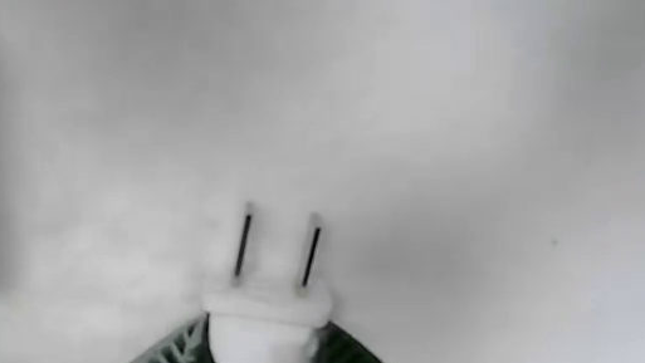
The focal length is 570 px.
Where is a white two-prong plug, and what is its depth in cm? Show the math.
Position in the image: (264, 318)
Endpoints: (209, 332), (328, 317)
Span in pixels = √((328 - 209)² + (332 - 317)²) = 120 px
True span ≈ 2.4 cm
Distance = focal length × true span / span in pixels = 570 × 2.4 / 120 = 11.4 cm
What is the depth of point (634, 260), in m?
0.126
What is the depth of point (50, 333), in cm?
12.1
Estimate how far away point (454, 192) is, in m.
0.114
